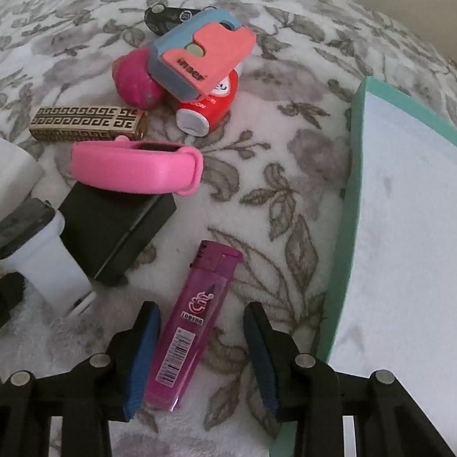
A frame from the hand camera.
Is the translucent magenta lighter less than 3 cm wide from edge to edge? yes
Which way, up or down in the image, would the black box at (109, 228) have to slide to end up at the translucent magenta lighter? down
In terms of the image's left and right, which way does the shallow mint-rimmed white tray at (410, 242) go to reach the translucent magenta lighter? left
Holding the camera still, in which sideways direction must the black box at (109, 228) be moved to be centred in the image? right
